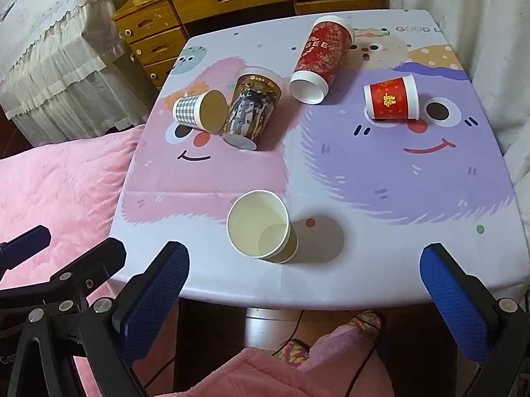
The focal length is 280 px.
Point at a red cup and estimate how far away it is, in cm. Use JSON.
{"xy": [389, 100], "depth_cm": 46.9}
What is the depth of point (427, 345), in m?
0.914
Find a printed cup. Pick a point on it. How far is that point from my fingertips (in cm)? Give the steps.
Where the fingertips would meet: at (307, 246), depth ≈ 12.9 cm
Printed cup: at (332, 38), depth ≈ 55.0 cm
Ahead = object depth - fingertip depth = 55.0 - 12.9 = 42.1 cm
Right of the fingertips ≈ 5.6 cm
Down from the fingertips ≈ -31.7 cm
Total distance = sqrt(ahead^2 + right^2 + down^2) = sqrt(42.1^2 + 5.6^2 + (-31.7)^2) = 53.0 cm
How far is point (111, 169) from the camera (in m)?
0.783
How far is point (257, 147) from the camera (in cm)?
54.0
